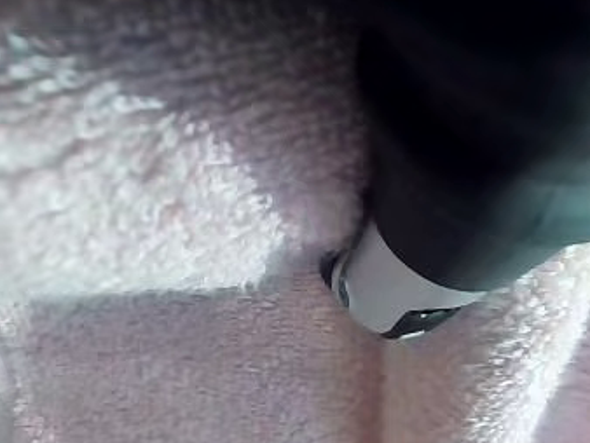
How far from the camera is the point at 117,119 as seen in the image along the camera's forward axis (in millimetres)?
94

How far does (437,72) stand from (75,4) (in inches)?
2.33

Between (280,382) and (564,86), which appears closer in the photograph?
(564,86)

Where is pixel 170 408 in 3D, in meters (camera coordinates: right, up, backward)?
(-0.026, -0.041, -0.121)

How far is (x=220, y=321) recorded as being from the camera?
11.6 centimetres

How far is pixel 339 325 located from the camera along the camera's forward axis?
0.369ft

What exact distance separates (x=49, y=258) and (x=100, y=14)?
0.137ft

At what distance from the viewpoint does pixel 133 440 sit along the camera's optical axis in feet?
0.406

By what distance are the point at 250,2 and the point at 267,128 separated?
0.069 ft

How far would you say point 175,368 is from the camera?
0.119 m

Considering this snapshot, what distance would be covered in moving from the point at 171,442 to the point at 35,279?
0.048 metres

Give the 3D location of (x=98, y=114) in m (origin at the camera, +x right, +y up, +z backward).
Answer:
(-0.032, 0.018, -0.094)

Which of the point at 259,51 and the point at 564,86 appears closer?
the point at 564,86

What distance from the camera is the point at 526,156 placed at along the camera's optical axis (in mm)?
68

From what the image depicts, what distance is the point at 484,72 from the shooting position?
0.211 ft

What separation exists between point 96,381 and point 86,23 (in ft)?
0.237

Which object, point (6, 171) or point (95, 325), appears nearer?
point (6, 171)

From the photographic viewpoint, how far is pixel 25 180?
0.096m

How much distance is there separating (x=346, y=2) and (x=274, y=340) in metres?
0.069

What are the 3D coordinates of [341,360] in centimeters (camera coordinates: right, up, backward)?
(1.0, -3.0, -11.4)

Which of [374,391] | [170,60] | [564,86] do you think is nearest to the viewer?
[564,86]

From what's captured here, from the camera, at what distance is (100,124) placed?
9.4 centimetres

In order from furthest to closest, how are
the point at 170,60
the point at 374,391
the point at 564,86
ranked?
1. the point at 374,391
2. the point at 170,60
3. the point at 564,86
